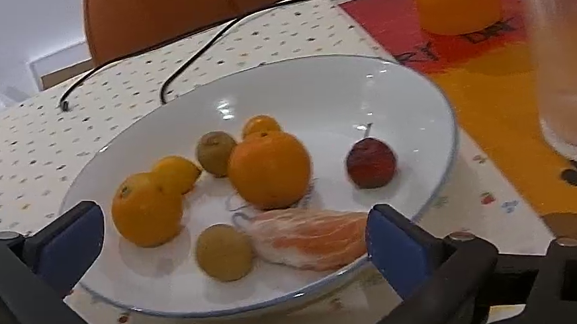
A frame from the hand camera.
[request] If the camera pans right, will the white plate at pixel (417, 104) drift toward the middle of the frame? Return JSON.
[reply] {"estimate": "yes"}
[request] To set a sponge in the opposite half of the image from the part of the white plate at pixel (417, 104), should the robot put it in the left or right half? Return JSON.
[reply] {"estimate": "left"}
